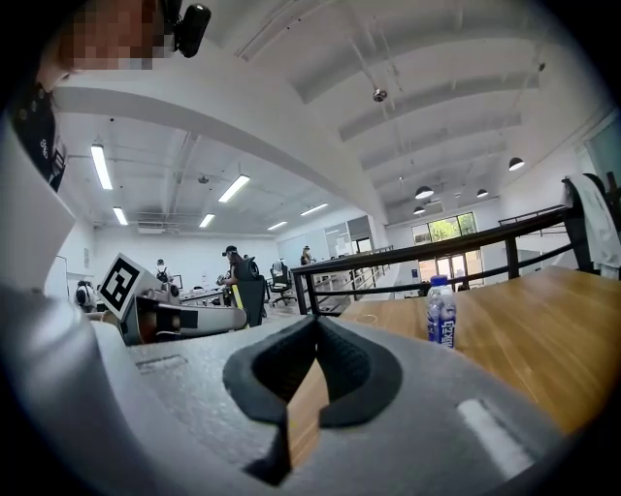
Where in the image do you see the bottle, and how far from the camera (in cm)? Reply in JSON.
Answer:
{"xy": [441, 313], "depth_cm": 24.8}

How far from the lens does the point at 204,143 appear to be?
2338mm

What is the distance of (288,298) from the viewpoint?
14.167ft

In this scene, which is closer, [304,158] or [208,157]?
[304,158]

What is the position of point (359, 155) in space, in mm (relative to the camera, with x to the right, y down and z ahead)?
(1459, -2775, 4011)

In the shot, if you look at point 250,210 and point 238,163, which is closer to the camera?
point 238,163

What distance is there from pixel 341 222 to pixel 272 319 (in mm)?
4341

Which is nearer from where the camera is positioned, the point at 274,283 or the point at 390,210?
the point at 274,283

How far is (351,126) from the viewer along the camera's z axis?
114.88 inches

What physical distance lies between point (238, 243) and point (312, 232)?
138.92 inches

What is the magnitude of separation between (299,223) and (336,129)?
155.08 inches

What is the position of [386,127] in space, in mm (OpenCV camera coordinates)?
(1868, -2963, 2864)

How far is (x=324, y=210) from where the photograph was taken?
6.05 metres

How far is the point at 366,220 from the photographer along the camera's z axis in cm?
556.3

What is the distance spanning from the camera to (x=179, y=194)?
3363 mm

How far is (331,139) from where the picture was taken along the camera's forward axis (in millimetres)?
2726

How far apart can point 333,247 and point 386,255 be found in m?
4.93

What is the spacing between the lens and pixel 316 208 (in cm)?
560.6
